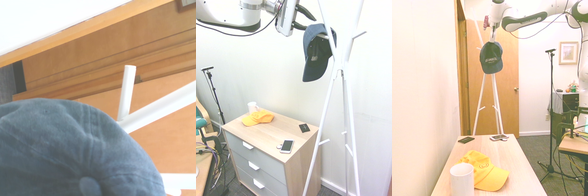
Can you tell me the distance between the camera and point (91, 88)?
160.3 cm

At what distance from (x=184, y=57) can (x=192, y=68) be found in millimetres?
82

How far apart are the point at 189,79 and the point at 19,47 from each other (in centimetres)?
109.6

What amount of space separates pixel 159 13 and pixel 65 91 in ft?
2.508

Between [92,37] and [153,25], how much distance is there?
390mm

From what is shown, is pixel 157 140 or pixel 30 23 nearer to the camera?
pixel 30 23

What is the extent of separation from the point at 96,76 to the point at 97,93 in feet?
0.419

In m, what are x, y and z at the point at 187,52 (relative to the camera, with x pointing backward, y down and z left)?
(-1.460, -0.261, -0.512)

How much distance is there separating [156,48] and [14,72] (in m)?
0.949

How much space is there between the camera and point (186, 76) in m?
1.399

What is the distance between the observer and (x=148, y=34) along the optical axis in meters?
1.542

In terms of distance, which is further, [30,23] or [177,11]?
[177,11]

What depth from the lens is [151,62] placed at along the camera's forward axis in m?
1.519

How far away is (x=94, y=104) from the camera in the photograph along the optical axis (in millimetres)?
1534

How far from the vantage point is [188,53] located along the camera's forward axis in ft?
4.777

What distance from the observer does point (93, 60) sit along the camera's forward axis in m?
1.635

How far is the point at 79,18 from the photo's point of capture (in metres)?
0.477

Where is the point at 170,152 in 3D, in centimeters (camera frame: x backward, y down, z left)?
(-150.3, 32.2, -42.6)

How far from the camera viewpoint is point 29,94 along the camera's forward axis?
5.310 ft

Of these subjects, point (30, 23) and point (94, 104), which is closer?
point (30, 23)

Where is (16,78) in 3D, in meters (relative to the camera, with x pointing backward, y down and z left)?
(-1.685, -0.134, 0.561)
